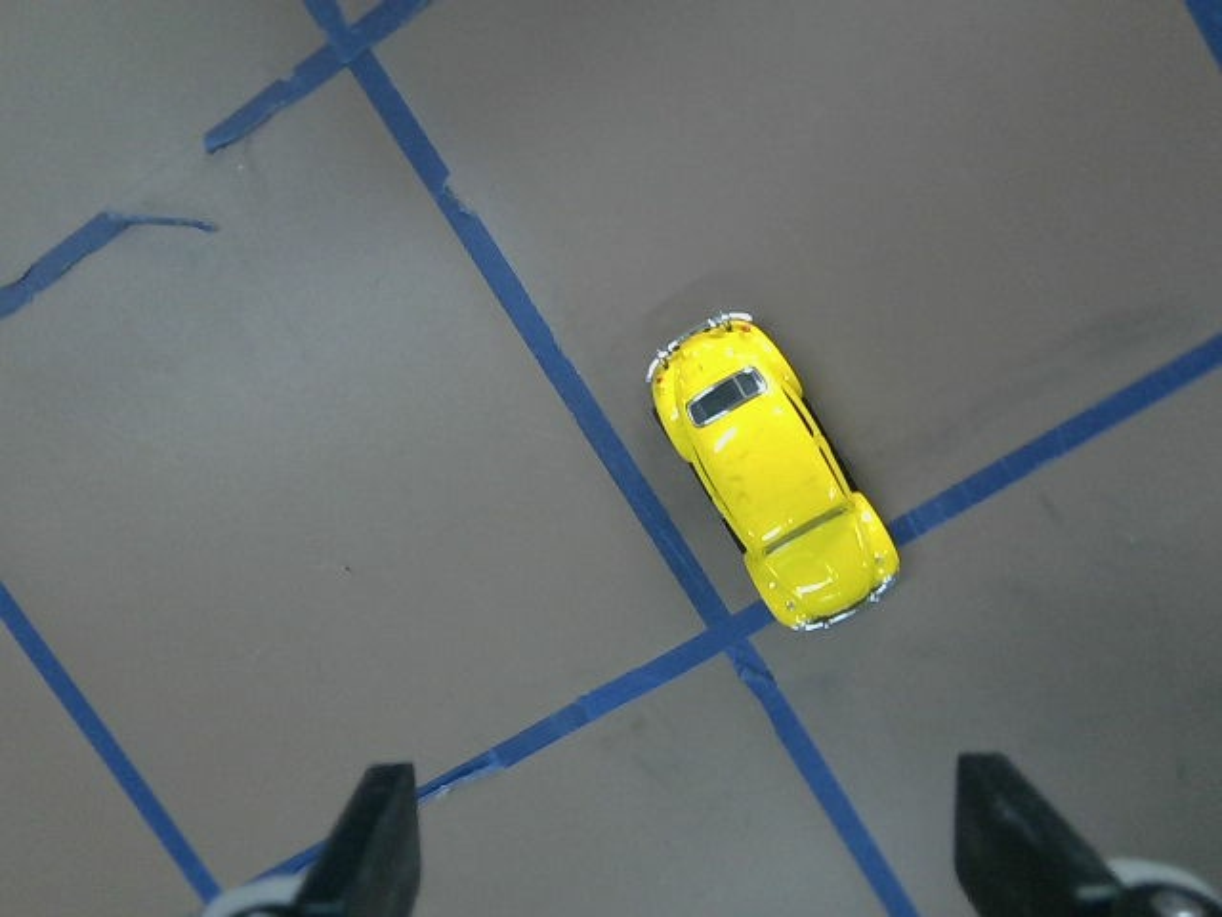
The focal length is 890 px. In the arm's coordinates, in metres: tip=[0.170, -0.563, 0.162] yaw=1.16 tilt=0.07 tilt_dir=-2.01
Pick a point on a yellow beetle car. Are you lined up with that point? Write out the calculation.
Yellow beetle car: at (732, 409)
Spot straight below the gripper: (679, 565)
Offset right in the picture ≈ 0.017 m
Offset up in the picture ≈ 0.059 m
Picture right, in the arm's axes = (cos(yaw), sin(yaw)) = (cos(1.16), sin(1.16)) = (0.399, 0.917)
Picture up, in the arm's axes = (-sin(yaw), cos(yaw)) = (-0.917, 0.399)
Move = offset right · picture right + offset up · picture up = 0.017 · (0.399, 0.917) + 0.059 · (-0.917, 0.399) = (-0.047, 0.039) m
Target = tip + move = (0.170, -0.563) + (-0.047, 0.039) = (0.123, -0.524) m
Distance to move = √((-0.047)² + 0.039²) = 0.061 m
Lined up (within 0.02 m)? 0.061 ≥ 0.02, so no
